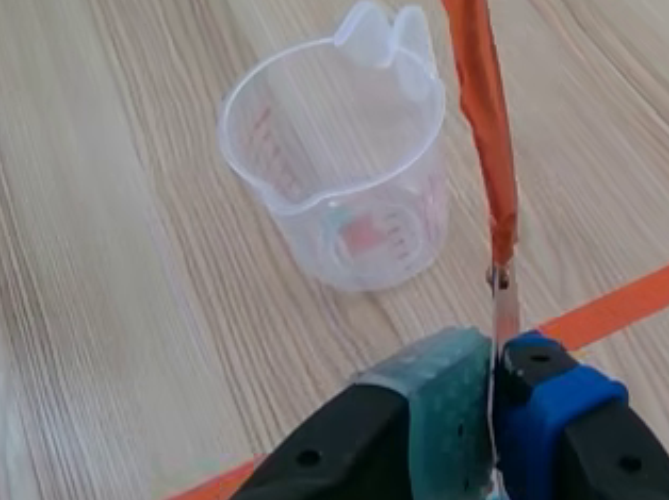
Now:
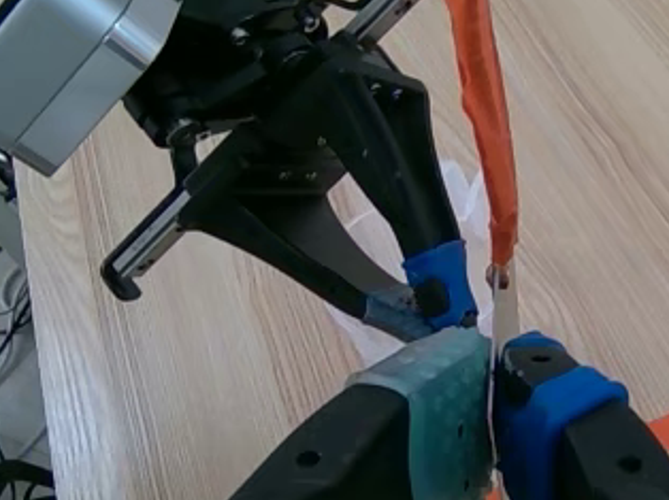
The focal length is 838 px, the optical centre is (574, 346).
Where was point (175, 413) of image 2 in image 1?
[73, 314]
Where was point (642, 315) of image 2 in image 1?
[602, 178]
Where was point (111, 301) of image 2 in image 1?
out of view
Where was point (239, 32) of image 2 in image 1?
out of view
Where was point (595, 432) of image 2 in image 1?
on the gripper
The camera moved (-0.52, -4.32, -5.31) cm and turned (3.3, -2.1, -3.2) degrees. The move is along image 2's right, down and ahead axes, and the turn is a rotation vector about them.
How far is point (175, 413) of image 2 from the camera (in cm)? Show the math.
Match in image 1: (73, 314)
Lens distortion: too large to triangulate
Estimated depth ≈ 46.3 cm
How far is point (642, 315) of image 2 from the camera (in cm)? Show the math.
Match in image 1: (602, 178)
Lens distortion: small
With the camera's turn undone = (602, 178) rotated by (-3.3, 2.1, 3.2) degrees = (640, 230)
Disparity in y = 230 − 315 = -85 px
Pixels from centre = 230 − 346 = -116 px
Depth = (focal length × move down − pixels from centre × move ahead) ÷ disparity = (838 × (-4.32) − (-116) × (-5.31)) ÷ (-85) = (-3620.16 − 615.96) ÷ (-85) = -4236.12 ÷ (-85) = 49.8 cm
